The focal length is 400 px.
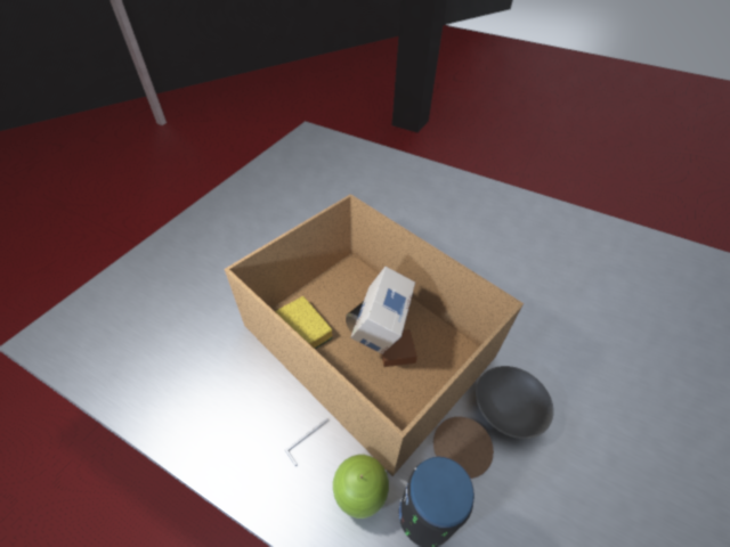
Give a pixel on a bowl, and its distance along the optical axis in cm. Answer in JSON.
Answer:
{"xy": [514, 402], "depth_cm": 70.9}

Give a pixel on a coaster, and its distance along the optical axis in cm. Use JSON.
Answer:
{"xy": [464, 445], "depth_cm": 65.9}

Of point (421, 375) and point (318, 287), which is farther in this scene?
point (318, 287)

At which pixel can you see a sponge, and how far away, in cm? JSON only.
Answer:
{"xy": [306, 321], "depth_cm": 77.6}

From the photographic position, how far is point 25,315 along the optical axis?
174.0 centimetres

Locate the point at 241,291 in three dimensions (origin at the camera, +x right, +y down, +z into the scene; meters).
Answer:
(-0.210, 0.030, 0.680)

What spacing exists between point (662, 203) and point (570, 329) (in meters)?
2.112

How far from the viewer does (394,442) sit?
534mm

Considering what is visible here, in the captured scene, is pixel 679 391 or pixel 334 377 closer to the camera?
pixel 334 377

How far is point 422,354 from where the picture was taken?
2.527 feet

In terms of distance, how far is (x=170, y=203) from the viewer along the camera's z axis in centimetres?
226.6

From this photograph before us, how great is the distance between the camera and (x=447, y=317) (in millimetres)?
808

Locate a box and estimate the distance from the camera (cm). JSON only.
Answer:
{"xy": [400, 351], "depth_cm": 74.5}

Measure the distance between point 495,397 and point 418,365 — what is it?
147 millimetres

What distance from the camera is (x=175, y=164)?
8.270 feet

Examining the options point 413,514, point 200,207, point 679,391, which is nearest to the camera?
point 413,514

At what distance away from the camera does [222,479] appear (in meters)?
0.620

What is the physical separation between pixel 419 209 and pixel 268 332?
1.828ft

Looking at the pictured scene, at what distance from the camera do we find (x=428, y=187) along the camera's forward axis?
113.3 cm

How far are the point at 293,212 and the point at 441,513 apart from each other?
2.552ft

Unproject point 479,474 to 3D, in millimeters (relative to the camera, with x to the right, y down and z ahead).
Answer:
(180, 316, 629)
